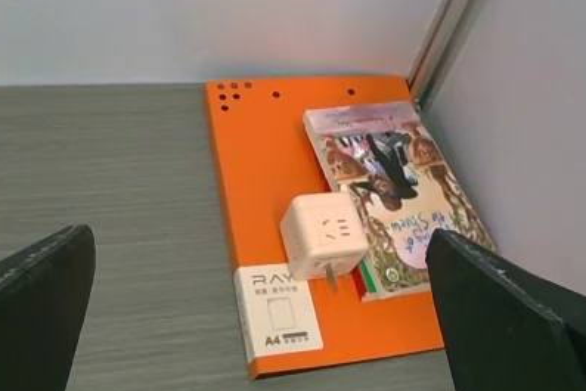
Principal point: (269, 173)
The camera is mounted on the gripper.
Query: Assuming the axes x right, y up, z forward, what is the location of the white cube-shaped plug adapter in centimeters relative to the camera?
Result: (4.3, -4.4, 47.9)
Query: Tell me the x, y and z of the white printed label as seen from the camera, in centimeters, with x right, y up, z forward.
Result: (0.5, -11.0, 49.1)
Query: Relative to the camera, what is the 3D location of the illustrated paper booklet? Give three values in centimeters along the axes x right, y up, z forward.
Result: (10.6, 2.0, 57.0)
